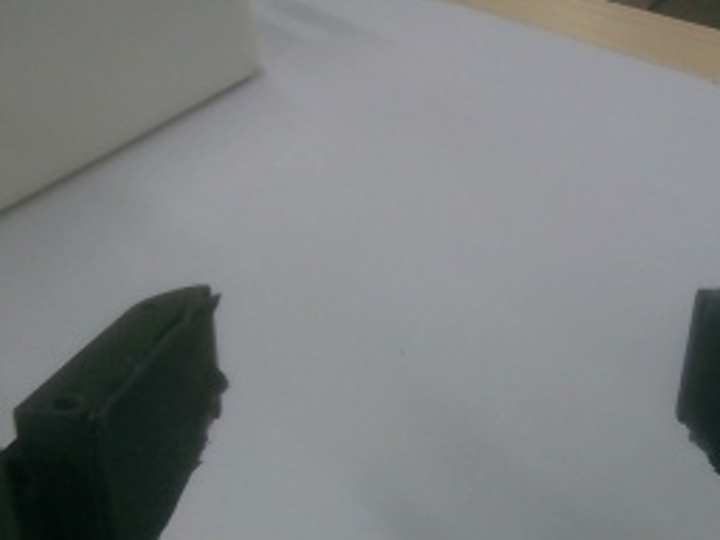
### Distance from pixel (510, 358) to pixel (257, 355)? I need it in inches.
3.7 in

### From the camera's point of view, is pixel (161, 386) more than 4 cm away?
yep

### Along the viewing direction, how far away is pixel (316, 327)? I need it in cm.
23.9 cm

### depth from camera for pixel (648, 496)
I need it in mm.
178 mm

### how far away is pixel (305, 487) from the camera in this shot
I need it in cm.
19.5 cm

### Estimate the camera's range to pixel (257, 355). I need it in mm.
234 mm

